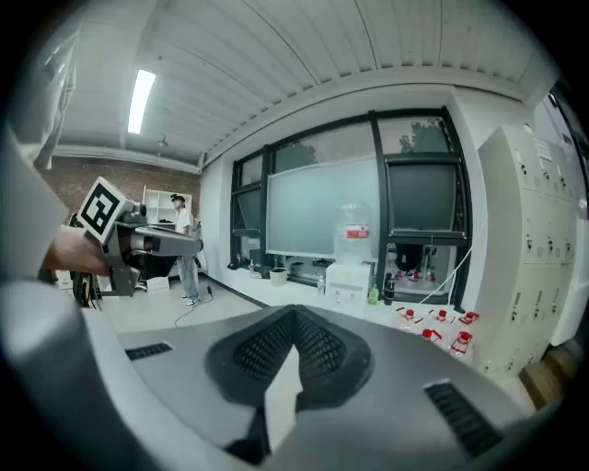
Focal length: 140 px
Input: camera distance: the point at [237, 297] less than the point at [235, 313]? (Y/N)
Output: N
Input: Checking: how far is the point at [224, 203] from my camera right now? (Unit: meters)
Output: 2.46 m
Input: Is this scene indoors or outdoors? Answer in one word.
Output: Indoors
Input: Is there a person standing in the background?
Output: Yes, on the left side.
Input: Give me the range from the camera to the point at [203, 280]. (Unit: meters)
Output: 2.66 m
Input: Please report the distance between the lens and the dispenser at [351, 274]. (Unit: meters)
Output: 0.87 m
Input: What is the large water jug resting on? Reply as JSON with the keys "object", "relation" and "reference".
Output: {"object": "large water jug", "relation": "on", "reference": "white water dispenser"}
